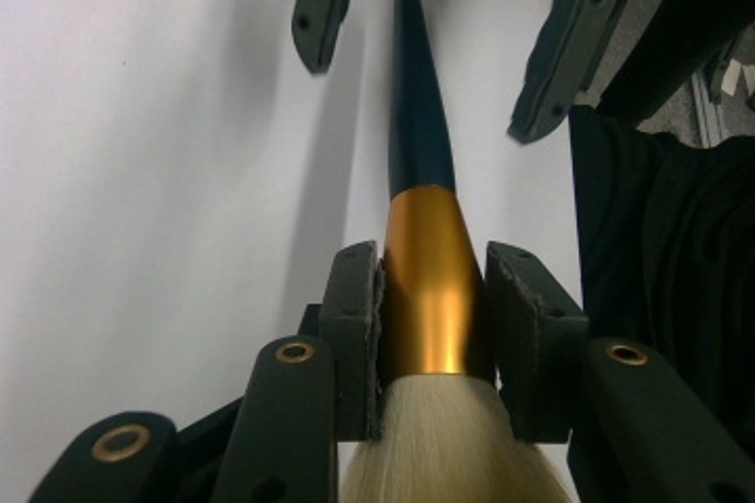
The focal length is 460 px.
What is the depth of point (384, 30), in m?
0.20
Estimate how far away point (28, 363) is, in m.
0.14
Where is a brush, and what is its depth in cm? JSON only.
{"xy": [449, 455], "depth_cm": 6.0}
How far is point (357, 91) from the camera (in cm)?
19.0
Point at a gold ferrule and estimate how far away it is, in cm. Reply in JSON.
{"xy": [433, 342], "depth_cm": 7.3}
